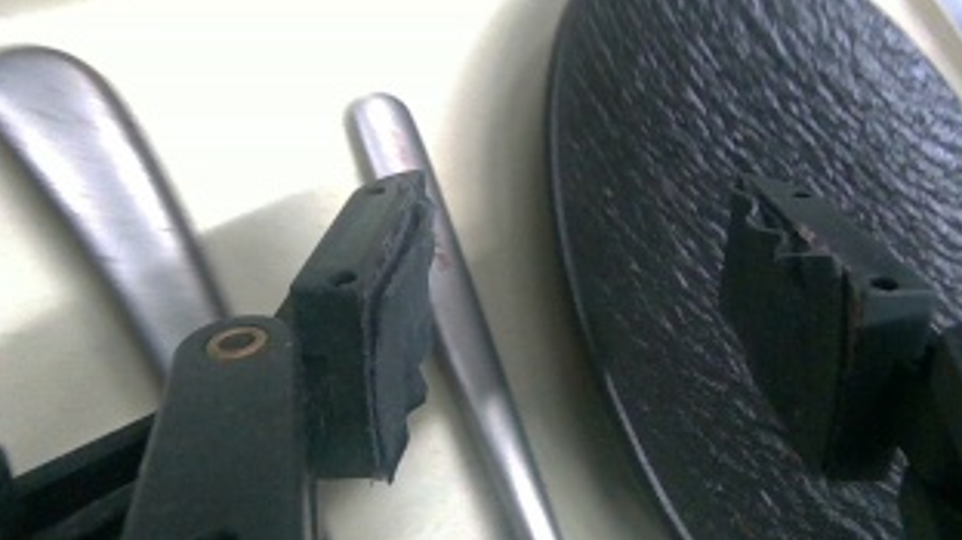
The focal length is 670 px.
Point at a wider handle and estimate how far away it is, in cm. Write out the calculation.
Pixel: (97, 189)
Opposite edges: (66, 223), (155, 163)
Size in pixels = √((155 - 66)² + (223 - 163)²) = 107 px
Real size ≈ 1.5 cm
Depth = focal length × real size / size in pixels = 670 × 1.5 / 107 = 9.4 cm
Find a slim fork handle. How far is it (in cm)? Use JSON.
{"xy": [460, 344], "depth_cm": 12.3}
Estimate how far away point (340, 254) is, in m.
0.08
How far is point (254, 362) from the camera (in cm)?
6.5
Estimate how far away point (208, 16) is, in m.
0.12
